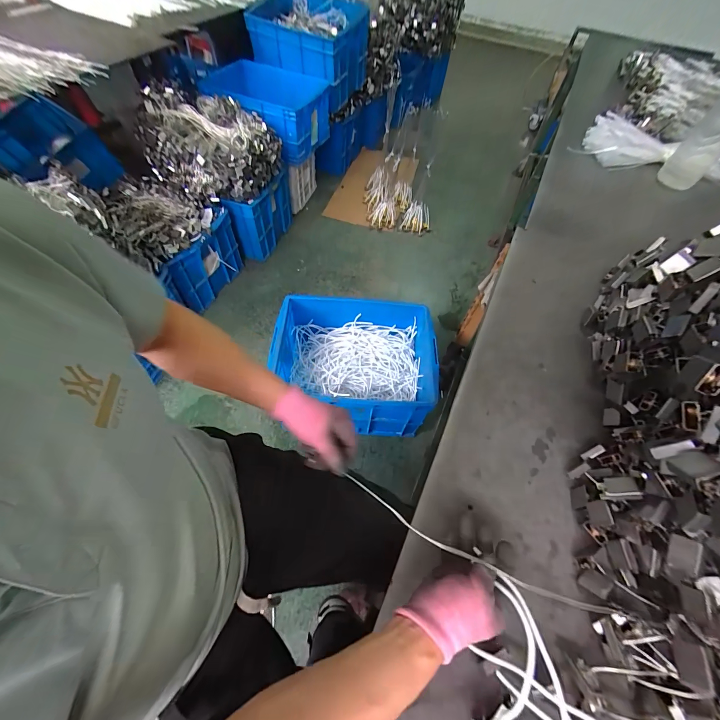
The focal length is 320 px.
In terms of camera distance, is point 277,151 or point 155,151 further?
point 277,151

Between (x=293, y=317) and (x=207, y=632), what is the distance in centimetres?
104.0

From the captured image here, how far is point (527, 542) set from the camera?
0.44m

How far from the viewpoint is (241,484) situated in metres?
0.50

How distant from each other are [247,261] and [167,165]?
0.50m

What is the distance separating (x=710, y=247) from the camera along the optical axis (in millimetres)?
432

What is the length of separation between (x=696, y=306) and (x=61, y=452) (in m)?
0.61

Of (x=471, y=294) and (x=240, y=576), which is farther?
(x=471, y=294)

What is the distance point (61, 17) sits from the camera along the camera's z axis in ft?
4.24

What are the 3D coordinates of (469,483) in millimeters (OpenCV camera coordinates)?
(158, 178, 468)

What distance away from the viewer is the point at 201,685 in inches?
13.58

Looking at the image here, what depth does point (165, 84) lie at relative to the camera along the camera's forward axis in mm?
1250

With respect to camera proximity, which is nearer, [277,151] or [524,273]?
[524,273]

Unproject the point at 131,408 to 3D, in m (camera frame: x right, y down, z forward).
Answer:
(-0.171, 0.036, 0.241)

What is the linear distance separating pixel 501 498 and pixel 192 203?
1.54 m

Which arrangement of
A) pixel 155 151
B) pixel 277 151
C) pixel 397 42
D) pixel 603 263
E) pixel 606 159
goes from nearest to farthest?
pixel 603 263 < pixel 606 159 < pixel 155 151 < pixel 277 151 < pixel 397 42

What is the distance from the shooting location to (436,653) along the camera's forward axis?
0.952 ft

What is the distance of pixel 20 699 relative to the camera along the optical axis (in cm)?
15.0

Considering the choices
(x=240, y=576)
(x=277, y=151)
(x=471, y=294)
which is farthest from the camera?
(x=471, y=294)

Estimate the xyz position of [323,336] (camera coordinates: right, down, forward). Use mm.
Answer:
(-148, -97, 1291)

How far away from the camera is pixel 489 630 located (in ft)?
1.00

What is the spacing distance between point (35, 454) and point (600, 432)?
2.189ft

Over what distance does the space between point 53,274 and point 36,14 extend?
2057mm
